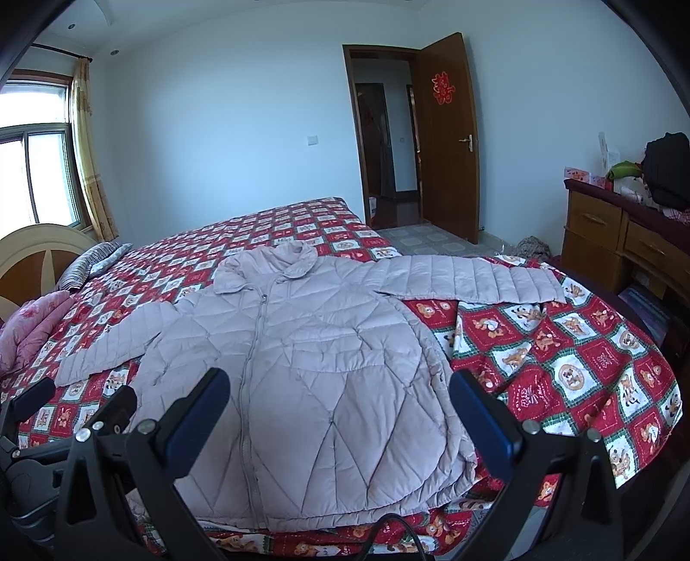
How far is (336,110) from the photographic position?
2028 millimetres

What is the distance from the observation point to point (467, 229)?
2162mm

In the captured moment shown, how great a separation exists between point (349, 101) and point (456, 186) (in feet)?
4.253

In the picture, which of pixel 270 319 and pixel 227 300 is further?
pixel 227 300

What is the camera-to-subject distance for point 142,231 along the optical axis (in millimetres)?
2050

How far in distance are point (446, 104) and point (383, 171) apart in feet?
6.740

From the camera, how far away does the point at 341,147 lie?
2213 mm

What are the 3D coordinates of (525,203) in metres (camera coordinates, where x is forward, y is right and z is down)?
(1.470, 1.356, -0.660)

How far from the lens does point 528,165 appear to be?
130.6 centimetres

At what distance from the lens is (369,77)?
285.0 cm

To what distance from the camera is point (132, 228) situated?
199.2cm

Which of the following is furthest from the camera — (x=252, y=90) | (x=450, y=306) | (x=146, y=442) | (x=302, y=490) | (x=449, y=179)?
(x=449, y=179)

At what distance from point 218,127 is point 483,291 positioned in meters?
2.496

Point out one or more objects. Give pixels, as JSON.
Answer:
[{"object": "dresser", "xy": [621, 242]}]

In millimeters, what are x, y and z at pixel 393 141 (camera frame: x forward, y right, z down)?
(3621, 866, -2438)

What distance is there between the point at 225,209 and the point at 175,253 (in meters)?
1.374

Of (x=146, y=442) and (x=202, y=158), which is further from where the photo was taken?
(x=202, y=158)

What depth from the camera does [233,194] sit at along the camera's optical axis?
2175 millimetres
